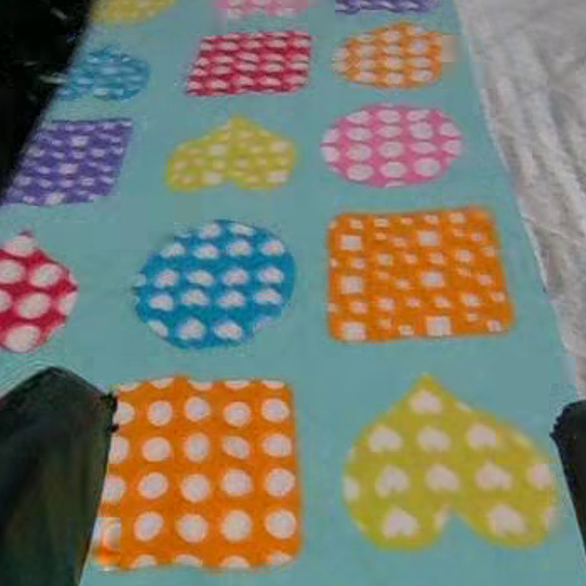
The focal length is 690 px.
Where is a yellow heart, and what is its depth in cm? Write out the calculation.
Position in the image: (238, 153)
Endpoints: (172, 155), (296, 150)
Span in the image = √((296 - 172)² + (155 - 150)²) = 124 px
Real span ≈ 12.0 cm
Distance from the camera = focal length × real span / span in the image = 690 × 12.0 / 124 = 66.8 cm
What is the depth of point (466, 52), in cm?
73.7
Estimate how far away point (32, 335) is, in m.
0.53
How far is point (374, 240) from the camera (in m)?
0.56
